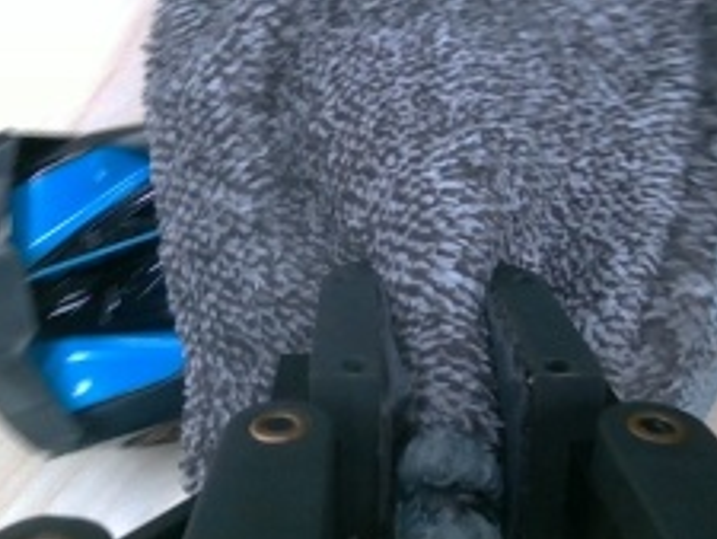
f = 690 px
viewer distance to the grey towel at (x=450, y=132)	5 in
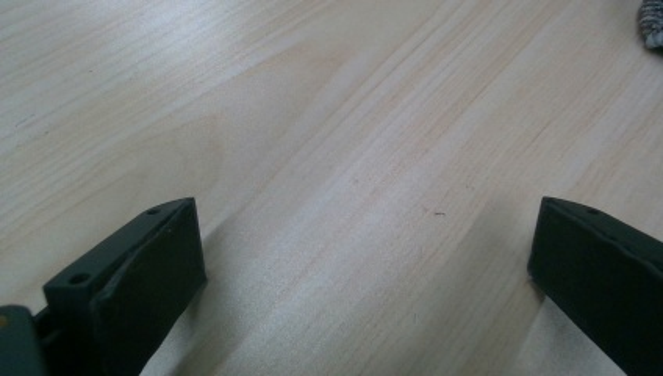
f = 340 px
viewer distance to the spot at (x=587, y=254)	3 in
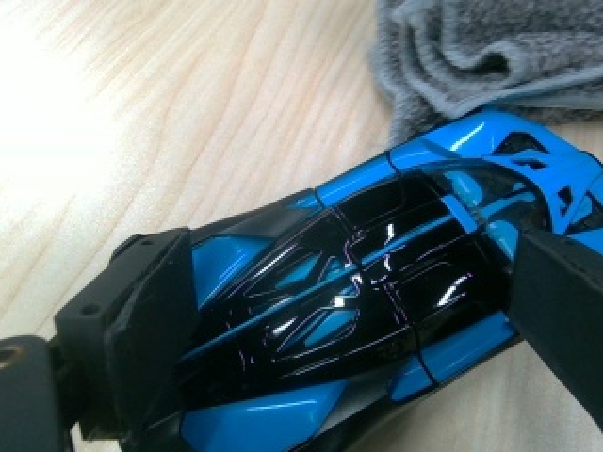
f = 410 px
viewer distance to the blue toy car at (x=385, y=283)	3 in
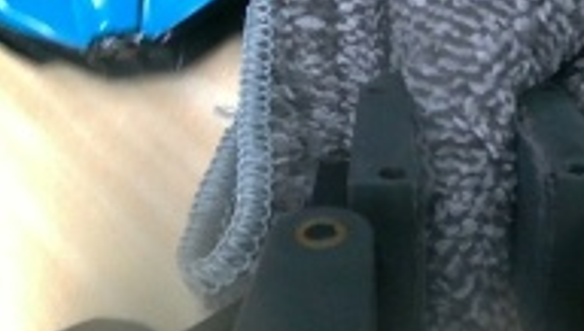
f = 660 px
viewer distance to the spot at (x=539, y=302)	3 in
